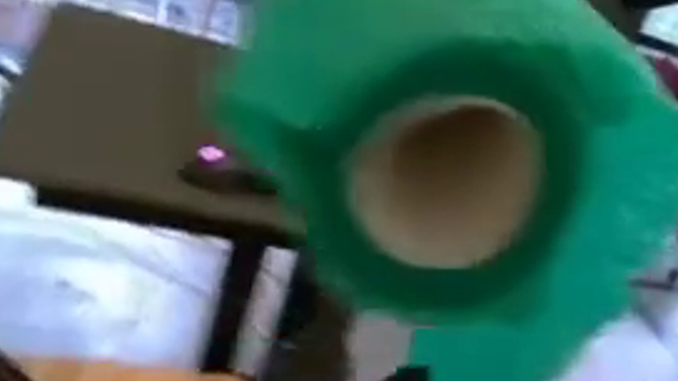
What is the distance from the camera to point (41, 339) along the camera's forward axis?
204.2cm

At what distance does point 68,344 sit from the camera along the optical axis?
80.93 inches

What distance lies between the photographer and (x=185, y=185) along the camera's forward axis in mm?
969

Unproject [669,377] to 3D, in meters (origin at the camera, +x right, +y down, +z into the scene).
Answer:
(1.153, 0.651, 2.625)

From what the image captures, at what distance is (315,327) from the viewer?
690 mm

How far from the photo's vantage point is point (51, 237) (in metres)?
2.44

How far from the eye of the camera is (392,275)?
0.335ft

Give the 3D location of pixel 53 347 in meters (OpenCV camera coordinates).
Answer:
(-0.661, 0.378, 2.034)

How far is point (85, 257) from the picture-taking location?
239.7 cm

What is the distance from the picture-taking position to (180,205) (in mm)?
934

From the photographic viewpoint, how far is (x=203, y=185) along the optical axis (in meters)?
0.97

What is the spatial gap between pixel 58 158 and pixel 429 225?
0.90m

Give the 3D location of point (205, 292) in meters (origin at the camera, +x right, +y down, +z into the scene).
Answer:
(-0.367, 0.297, 2.396)
